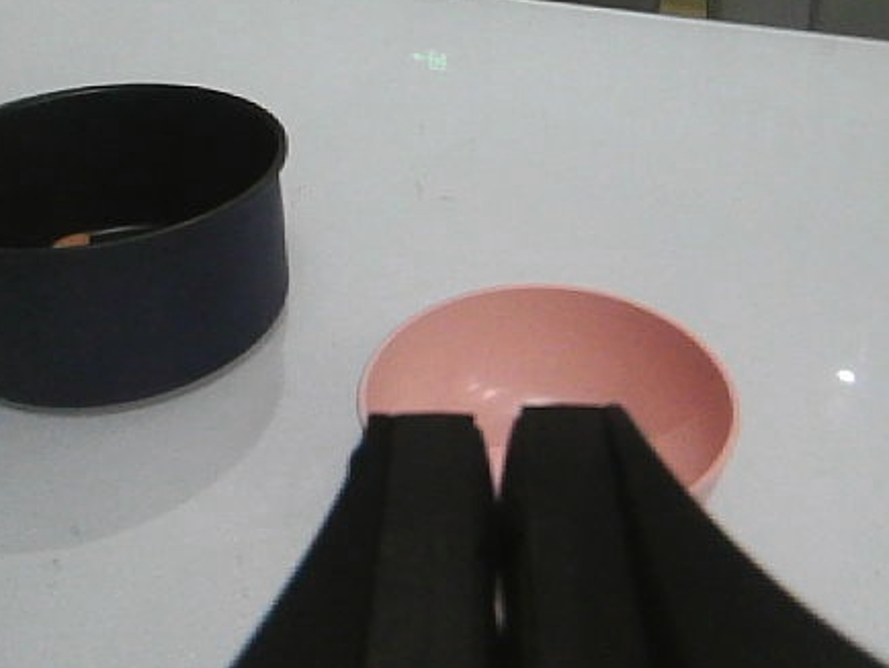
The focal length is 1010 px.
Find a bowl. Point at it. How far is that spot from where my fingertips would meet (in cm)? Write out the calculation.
Where the fingertips would meet: at (499, 487), depth ≈ 11.7 cm
Bowl: at (486, 355), depth ≈ 41.2 cm
Ahead = object depth - fingertip depth = 41.2 - 11.7 = 29.5 cm
Right of the fingertips ≈ 0.2 cm
Down from the fingertips ≈ 2.7 cm
Distance = √(ahead² + right² + down²) = √(29.5² + 0.2² + 2.7²) = 29.6 cm
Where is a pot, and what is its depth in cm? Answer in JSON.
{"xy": [95, 259], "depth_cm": 39.4}
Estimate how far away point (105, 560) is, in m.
0.364
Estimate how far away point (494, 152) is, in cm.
66.4
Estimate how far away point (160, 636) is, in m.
0.337
